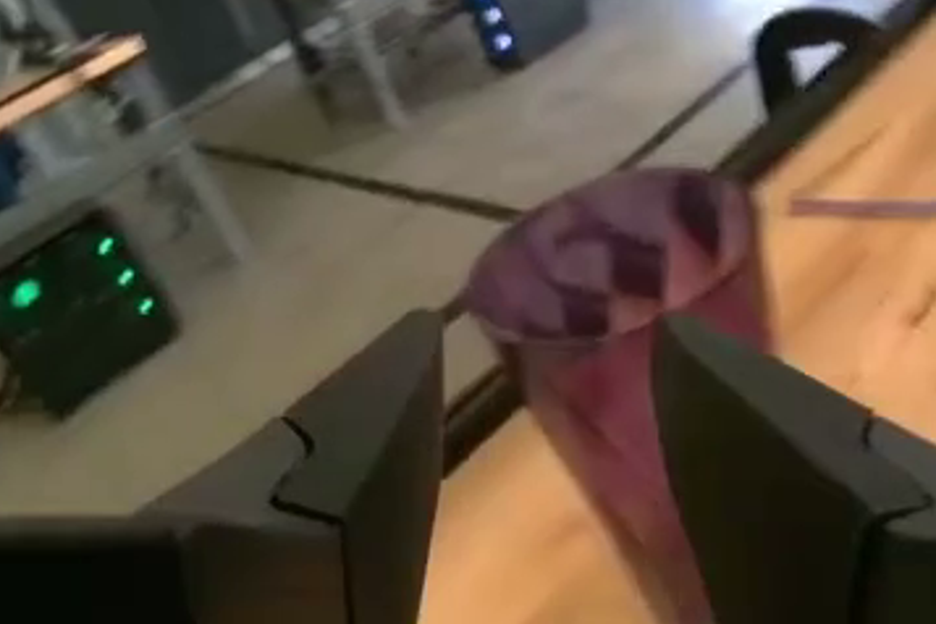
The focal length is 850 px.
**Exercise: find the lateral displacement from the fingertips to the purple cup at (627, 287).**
4 cm to the right

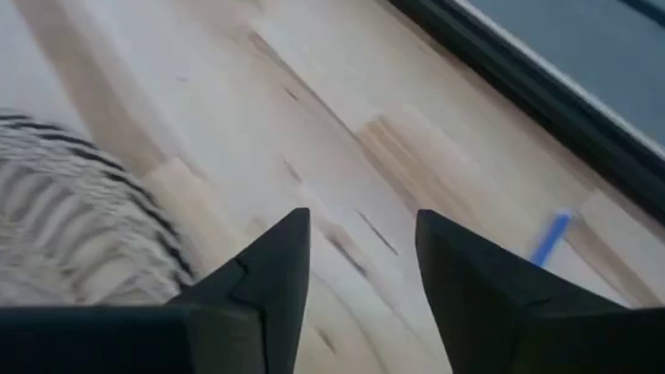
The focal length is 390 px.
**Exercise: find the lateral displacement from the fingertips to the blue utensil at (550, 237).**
11 cm to the right

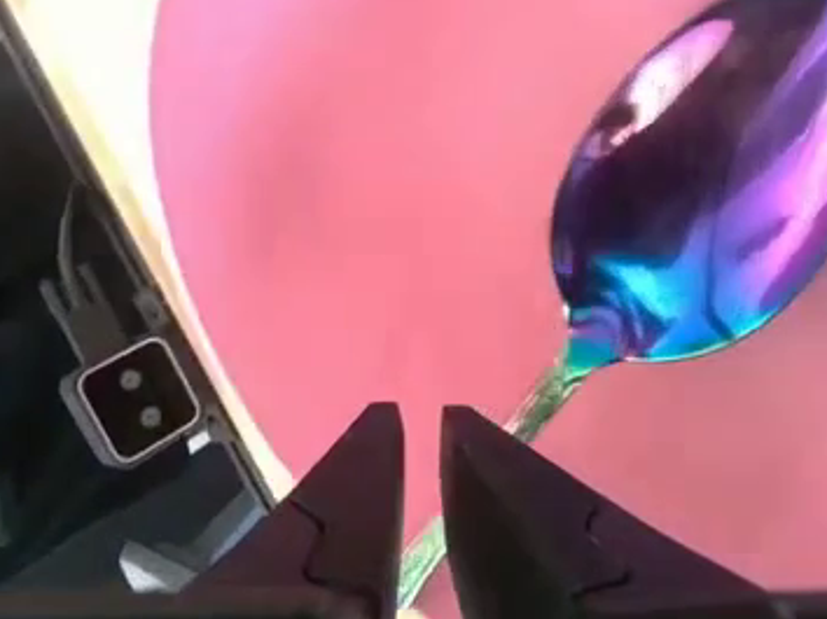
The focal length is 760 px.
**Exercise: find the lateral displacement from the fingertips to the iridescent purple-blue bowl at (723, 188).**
4 cm to the right

